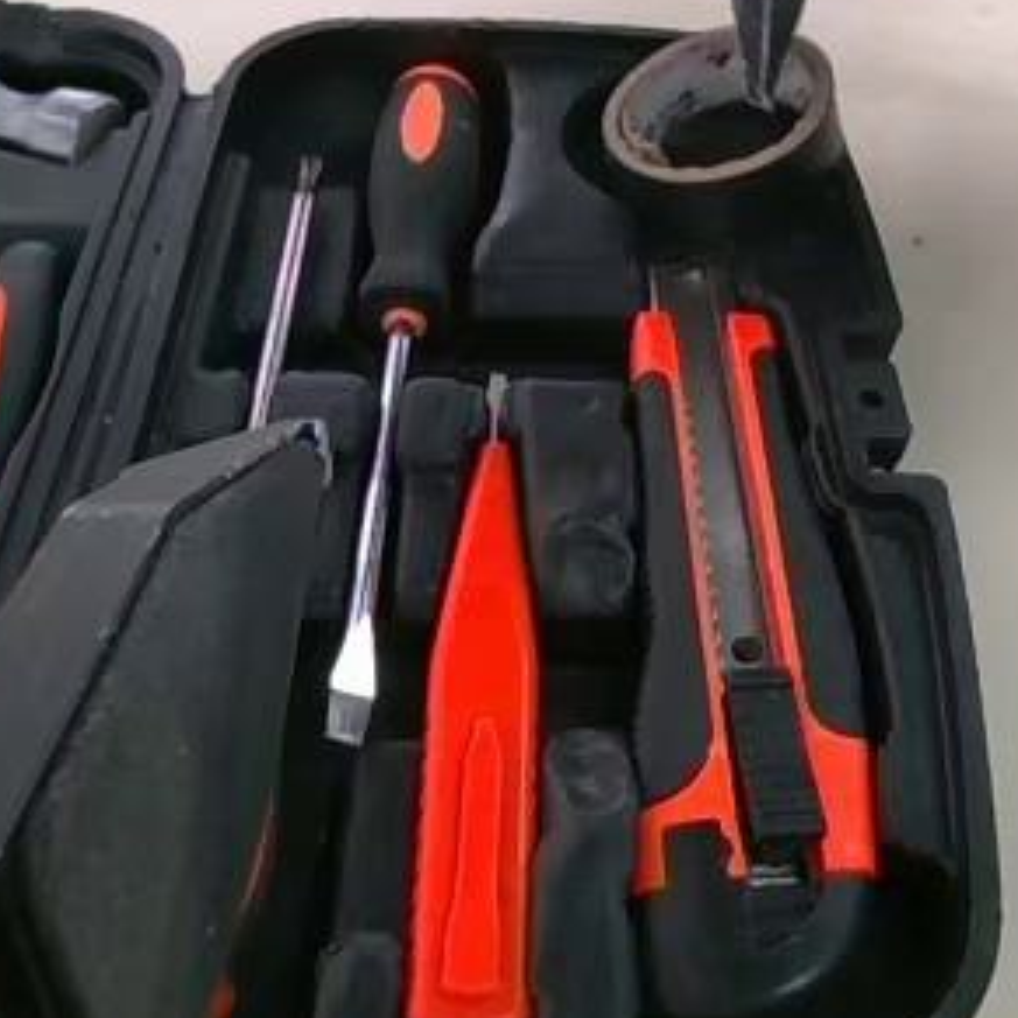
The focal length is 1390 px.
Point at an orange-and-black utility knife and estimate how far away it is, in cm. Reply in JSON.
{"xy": [760, 848], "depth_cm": 20.3}
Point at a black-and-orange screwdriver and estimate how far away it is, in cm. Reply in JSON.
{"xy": [425, 141], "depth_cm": 30.4}
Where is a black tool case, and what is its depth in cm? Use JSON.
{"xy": [99, 841], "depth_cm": 6.5}
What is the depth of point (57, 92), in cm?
30.8
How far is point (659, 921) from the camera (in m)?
0.198
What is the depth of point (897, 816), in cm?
20.8
